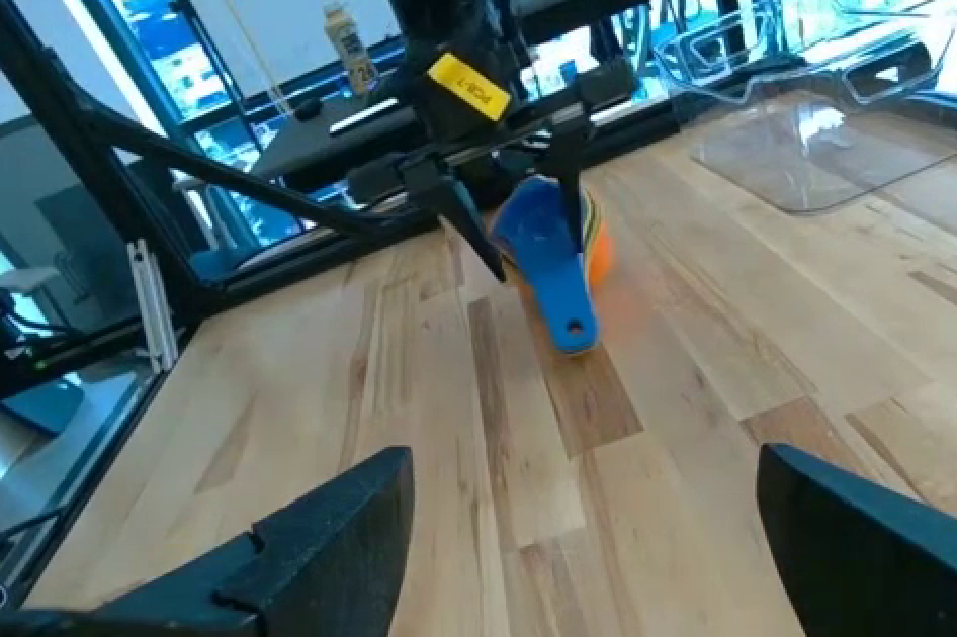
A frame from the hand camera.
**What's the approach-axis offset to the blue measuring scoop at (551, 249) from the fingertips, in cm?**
31.1 centimetres from the fingertips.

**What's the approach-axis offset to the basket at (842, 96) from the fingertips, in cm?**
38.7 centimetres from the fingertips.

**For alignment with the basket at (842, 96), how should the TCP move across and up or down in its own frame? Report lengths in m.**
Shift 0.203 metres right and 0.069 metres up.

